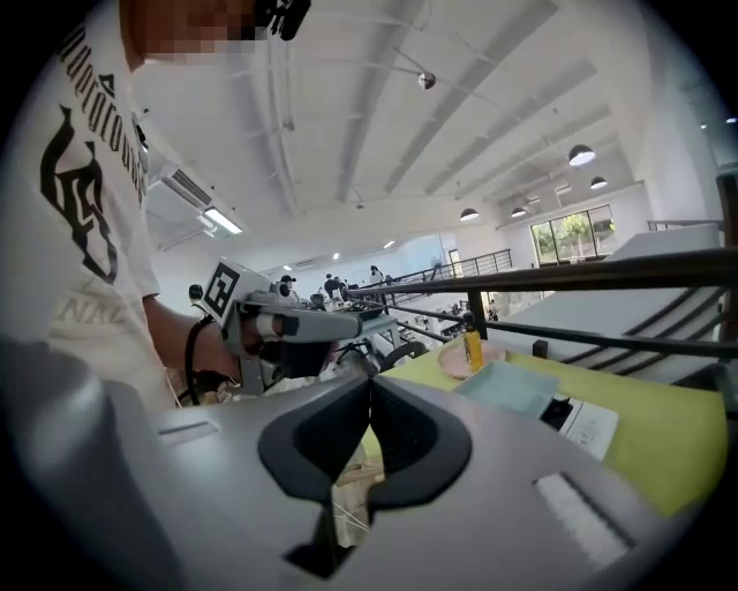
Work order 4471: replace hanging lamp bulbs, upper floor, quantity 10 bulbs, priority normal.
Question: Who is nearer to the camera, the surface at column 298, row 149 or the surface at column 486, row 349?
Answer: The surface at column 486, row 349.

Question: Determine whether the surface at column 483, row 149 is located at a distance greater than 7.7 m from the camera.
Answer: No.

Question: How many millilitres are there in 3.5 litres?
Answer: 3,500 millilitres

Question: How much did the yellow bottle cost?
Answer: Can't tell from the photo

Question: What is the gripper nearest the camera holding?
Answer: Nothing

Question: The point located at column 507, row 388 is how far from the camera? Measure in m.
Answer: 0.3 m.

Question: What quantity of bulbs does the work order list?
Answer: The work order lists 10 bulbs.

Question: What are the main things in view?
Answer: In view are a person in a white printed T-shirt, grippers with black fingers, a table with a yellow-green cover, a yellow bottle, a pink round dish, a pale blue-green tray, a white device, dark railings and hanging lamps.

